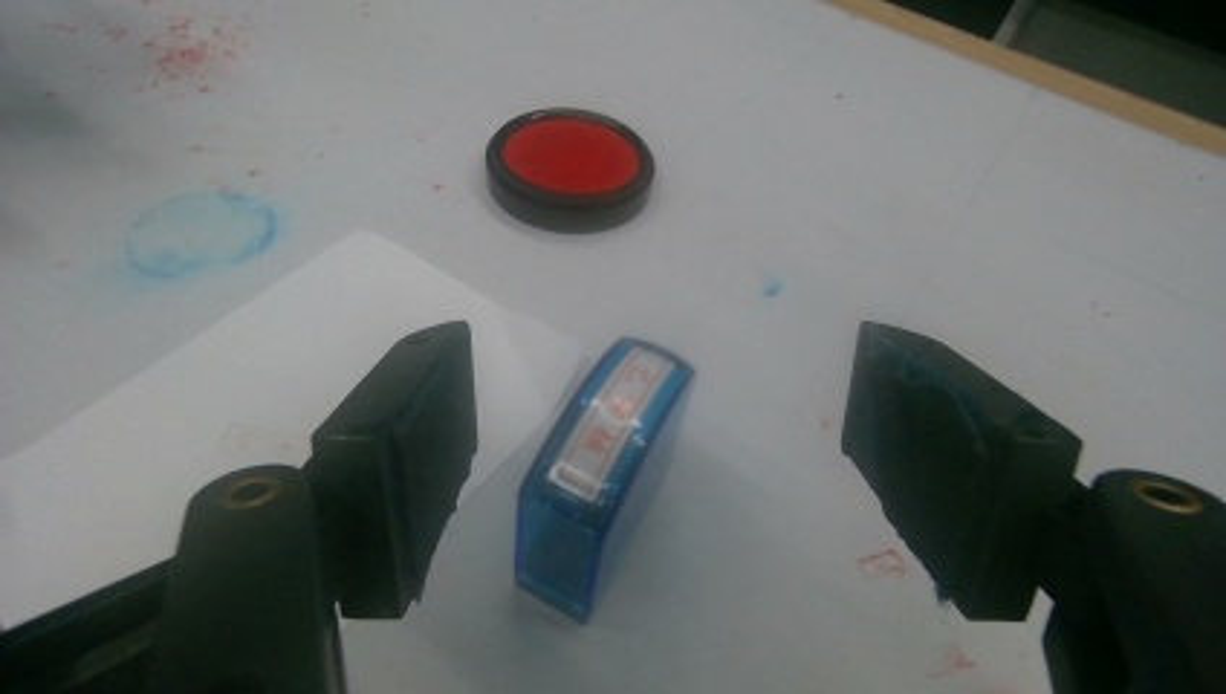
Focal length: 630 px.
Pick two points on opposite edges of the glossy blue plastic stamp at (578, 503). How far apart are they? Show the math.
True span ~ 6.2 cm
Edges: (535, 593), (655, 346)
Apparent span = sqrt((655 - 535)**2 + (593 - 346)**2) = 275 px
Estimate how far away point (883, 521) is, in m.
0.18
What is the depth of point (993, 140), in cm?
32.9
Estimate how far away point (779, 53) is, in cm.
36.3
